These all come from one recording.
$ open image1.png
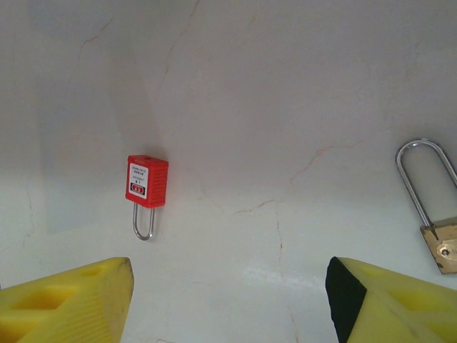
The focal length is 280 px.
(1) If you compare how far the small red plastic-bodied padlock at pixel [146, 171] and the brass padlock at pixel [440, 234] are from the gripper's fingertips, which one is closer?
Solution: brass padlock
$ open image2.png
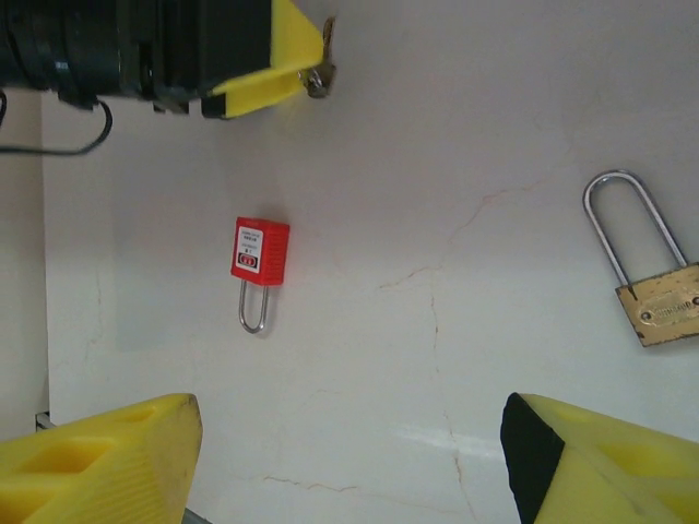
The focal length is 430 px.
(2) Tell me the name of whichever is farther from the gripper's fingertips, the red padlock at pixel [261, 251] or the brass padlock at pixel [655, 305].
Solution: red padlock
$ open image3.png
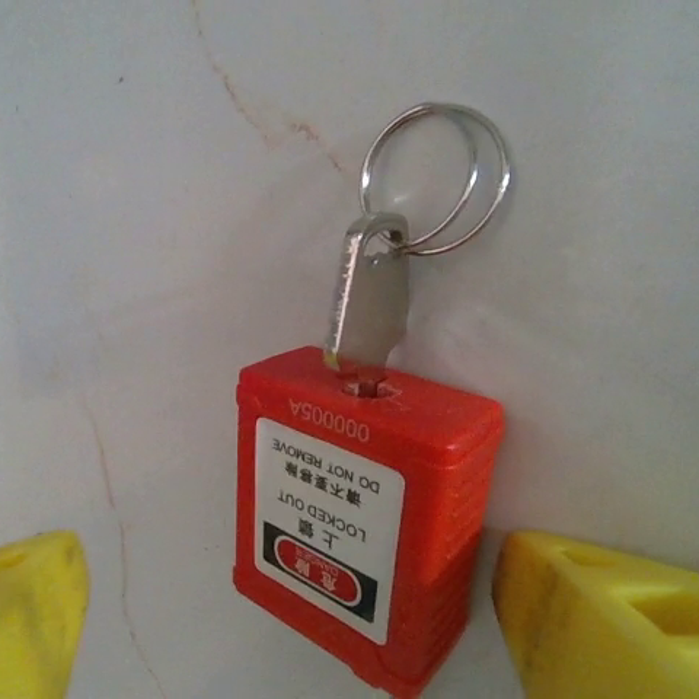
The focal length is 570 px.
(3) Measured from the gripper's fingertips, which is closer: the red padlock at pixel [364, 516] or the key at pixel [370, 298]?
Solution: red padlock
